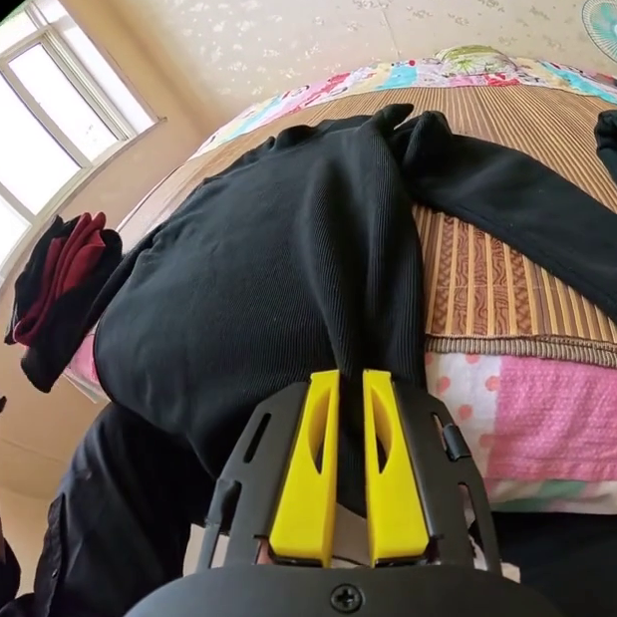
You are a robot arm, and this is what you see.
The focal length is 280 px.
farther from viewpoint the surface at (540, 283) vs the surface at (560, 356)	the surface at (540, 283)
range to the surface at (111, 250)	0.749 m
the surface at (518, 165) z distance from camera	0.276 m
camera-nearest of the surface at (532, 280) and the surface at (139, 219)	the surface at (532, 280)
